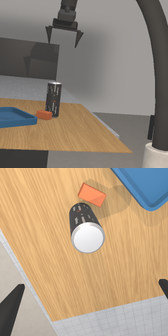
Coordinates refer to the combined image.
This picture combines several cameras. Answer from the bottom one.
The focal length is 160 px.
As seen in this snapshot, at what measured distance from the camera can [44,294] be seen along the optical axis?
18.47 inches

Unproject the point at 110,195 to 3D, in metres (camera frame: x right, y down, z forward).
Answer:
(0.057, -0.121, 0.349)

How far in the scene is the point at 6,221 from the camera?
0.350 m

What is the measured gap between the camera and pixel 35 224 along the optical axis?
1.187ft

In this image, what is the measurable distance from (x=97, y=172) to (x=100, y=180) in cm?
1.6

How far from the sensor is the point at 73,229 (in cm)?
24.2

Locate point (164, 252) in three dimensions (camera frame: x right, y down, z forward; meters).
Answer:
(0.214, 0.001, 0.439)

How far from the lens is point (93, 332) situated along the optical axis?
58.6 cm

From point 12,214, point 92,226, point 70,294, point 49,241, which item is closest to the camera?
point 92,226

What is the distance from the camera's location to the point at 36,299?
1.569ft

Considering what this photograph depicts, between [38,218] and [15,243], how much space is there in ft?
0.286

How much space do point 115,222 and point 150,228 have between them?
0.089 m

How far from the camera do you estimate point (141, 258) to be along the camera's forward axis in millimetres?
440

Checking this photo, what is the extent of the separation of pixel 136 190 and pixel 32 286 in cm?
36.2

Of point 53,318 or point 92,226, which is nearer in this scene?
point 92,226

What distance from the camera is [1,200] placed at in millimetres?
327

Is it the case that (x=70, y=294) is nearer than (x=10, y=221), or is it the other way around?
(x=10, y=221)
